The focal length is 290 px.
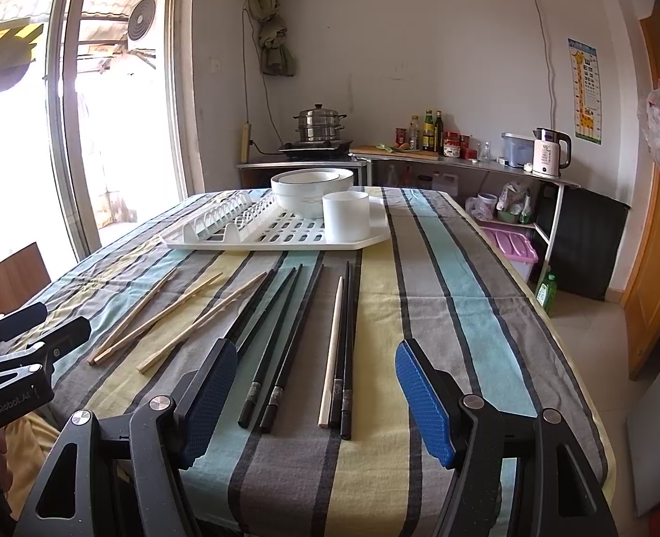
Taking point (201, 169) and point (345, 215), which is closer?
point (345, 215)

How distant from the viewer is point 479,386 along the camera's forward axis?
0.628 feet

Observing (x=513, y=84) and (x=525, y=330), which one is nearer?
(x=525, y=330)

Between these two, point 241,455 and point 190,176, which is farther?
point 190,176

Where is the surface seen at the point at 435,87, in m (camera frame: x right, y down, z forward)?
(0.647, -1.073, 1.418)

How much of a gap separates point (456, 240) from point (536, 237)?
1377 millimetres

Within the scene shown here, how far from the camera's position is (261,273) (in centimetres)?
35.9

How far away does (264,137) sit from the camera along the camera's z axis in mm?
1697

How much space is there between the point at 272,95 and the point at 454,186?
132.5 centimetres

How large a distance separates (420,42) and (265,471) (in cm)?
198.9

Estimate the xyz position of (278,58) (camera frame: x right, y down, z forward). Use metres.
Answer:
(-0.313, -1.371, 1.517)

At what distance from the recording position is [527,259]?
1.208 meters

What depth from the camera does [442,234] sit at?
1.526 feet

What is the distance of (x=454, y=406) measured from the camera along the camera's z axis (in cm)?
7.3

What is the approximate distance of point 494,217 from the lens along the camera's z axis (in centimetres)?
149.5

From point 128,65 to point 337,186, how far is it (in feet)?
10.292

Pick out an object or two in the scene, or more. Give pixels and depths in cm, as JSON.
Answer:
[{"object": "white cup", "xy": [347, 214], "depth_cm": 39.3}, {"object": "drying rack", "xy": [269, 241], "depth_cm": 43.5}, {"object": "striped tablecloth", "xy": [458, 284], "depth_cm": 32.4}]

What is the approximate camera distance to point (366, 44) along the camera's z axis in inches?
55.97
